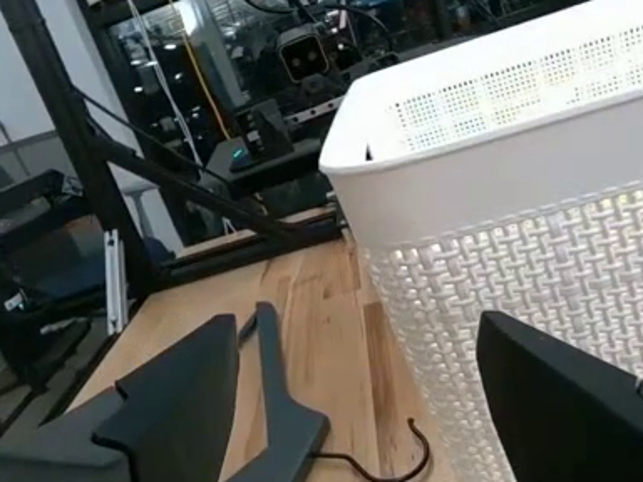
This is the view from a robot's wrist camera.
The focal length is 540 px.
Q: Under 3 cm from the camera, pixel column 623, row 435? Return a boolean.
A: False
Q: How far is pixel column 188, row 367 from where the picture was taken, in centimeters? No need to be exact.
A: About 8 cm
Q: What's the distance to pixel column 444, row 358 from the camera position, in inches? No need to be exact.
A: About 8 in
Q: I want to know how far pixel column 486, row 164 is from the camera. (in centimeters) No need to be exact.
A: About 16 cm
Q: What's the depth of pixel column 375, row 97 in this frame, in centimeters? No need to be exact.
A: About 32 cm
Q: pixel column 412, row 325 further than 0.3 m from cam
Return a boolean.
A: False
